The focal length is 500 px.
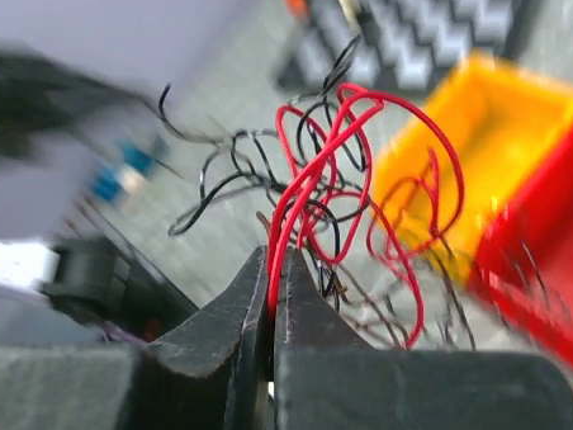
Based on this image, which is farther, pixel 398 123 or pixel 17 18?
pixel 17 18

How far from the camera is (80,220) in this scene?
2.693 ft

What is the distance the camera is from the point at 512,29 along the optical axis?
1.722ft

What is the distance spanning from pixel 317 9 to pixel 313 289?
686 mm

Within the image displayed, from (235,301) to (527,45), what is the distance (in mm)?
550

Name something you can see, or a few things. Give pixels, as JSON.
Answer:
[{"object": "cables", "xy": [311, 178]}]

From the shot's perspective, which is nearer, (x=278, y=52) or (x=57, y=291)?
(x=57, y=291)

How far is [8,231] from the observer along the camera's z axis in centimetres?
78.2

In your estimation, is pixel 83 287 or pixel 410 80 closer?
pixel 83 287

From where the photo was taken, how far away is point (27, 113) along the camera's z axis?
28.5cm

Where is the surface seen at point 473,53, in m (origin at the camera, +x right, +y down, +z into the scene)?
(0.206, -0.178, 0.537)

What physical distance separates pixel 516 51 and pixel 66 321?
0.68 m

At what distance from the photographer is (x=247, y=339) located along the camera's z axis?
82 mm

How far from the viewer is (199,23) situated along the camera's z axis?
2.786 ft

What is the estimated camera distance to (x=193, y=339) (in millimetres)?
80

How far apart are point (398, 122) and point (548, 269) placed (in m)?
0.24

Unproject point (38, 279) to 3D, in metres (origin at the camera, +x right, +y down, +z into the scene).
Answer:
(-0.253, 0.066, 0.513)

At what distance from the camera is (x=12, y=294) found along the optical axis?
0.53 meters
